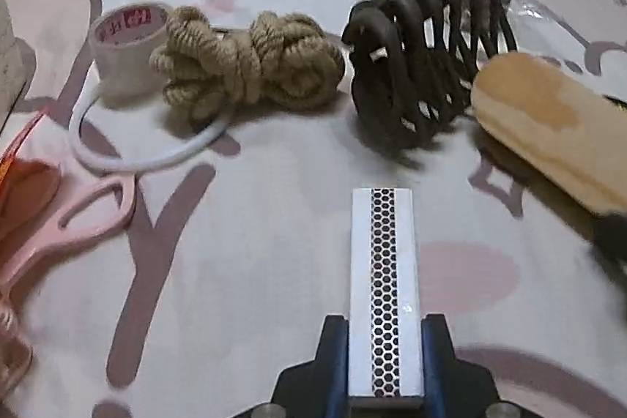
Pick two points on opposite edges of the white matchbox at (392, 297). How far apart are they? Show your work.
Actual size: about 1.9 cm
Opposite edges: (349, 297), (418, 297)
Size in the image = 418 - 349 = 69 px
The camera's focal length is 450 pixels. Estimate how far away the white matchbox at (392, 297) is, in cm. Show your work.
Distance = focal length * actual size / size in the image = 450 * 1.9 / 69 = 12.4 cm
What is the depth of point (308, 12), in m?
0.24
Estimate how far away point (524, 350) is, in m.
0.13
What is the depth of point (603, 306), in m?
0.15
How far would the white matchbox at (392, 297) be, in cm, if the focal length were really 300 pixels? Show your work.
Distance = focal length * actual size / size in the image = 300 * 1.9 / 69 = 8.3 cm
